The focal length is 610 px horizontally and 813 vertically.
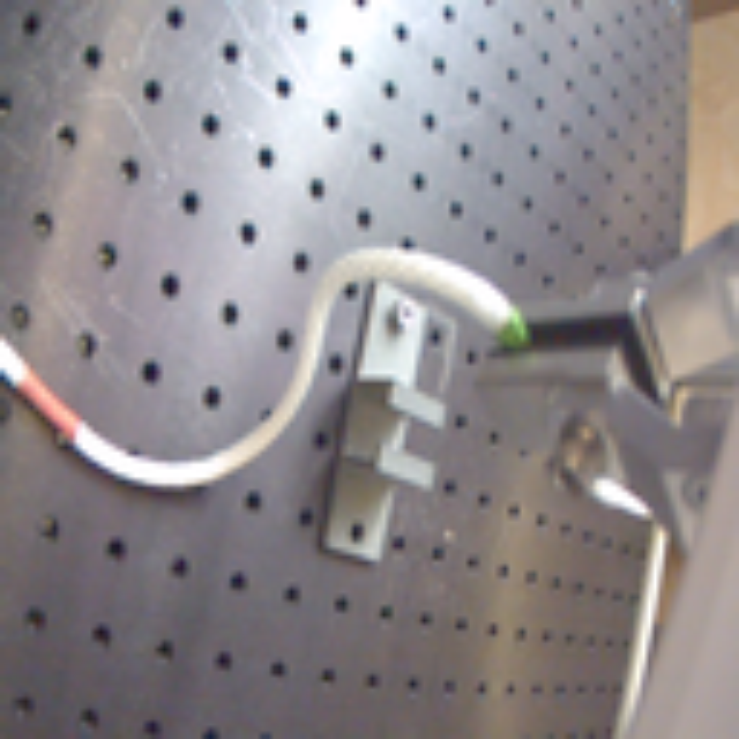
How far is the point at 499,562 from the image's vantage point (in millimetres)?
312

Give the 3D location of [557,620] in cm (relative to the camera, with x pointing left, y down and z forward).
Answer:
(-11.0, 11.2, 34.4)

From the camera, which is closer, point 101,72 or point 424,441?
point 101,72

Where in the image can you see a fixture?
(389, 435)

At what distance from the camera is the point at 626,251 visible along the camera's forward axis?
1.254 ft

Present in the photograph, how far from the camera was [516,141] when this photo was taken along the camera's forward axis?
1.038 feet

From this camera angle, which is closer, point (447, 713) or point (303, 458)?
point (303, 458)

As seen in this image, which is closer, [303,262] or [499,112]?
[303,262]

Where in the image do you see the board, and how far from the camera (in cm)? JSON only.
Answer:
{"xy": [176, 176], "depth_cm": 21.0}

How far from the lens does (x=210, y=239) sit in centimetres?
21.9

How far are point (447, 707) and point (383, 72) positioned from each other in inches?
9.29

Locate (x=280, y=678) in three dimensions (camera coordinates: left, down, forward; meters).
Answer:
(0.039, 0.095, 0.237)

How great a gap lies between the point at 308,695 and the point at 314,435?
0.283ft

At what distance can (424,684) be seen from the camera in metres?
0.283

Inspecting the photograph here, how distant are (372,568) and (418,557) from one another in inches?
1.04

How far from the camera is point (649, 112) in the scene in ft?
1.329

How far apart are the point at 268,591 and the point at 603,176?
281 millimetres

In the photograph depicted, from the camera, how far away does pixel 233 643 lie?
22.6 centimetres

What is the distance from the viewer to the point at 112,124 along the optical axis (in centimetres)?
19.5
